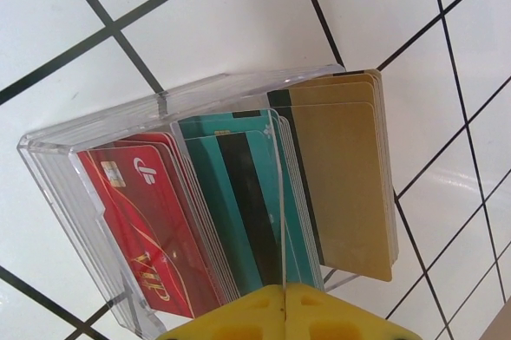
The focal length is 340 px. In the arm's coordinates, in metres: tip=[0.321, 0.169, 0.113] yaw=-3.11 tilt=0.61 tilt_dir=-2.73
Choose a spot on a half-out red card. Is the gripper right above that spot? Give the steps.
Half-out red card: pixel (145, 219)
Where the gripper would land: (217, 243)
Error right in the picture ≈ -0.022 m
Error up in the picture ≈ 0.009 m
Picture right, in the arm's axes = (cos(yaw), sin(yaw)) = (cos(-3.11), sin(-3.11)) = (-1.000, -0.032)
Picture up, in the arm's axes = (-sin(yaw), cos(yaw)) = (0.032, -1.000)
Move = error right × picture right + error up × picture up = -0.022 × (-1.000, -0.032) + 0.009 × (0.032, -1.000) = (0.022, -0.008) m
Goal = tip + move = (0.321, 0.169) + (0.022, -0.008) = (0.343, 0.161) m
Length of the move = √(0.022² + (-0.008)²) = 0.023 m
Lined up (within 0.02 m)? 0.023 ≥ 0.02, so no
